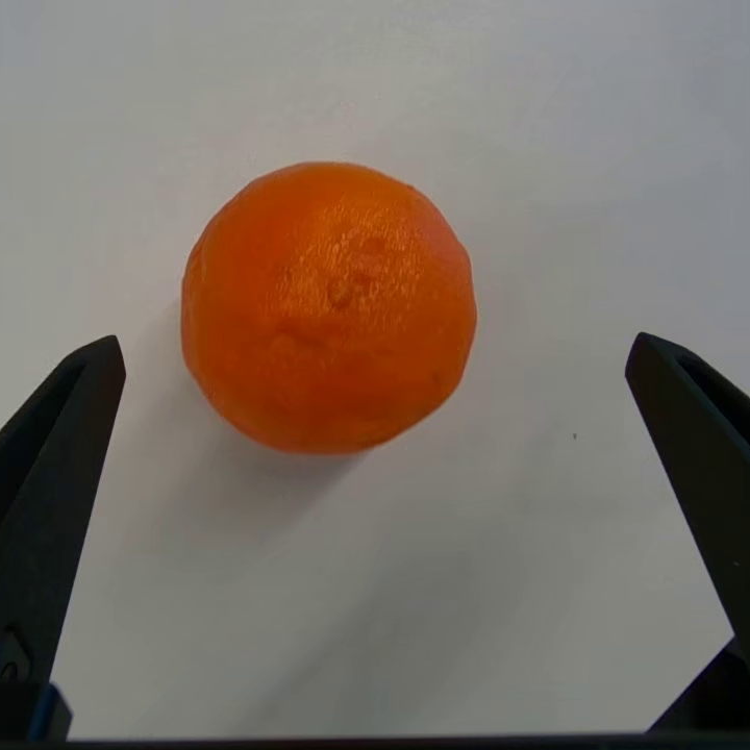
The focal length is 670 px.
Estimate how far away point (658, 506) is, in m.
0.234
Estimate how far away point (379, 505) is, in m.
0.217
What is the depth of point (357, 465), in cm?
21.5
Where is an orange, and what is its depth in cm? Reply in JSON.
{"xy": [326, 290], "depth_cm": 13.9}
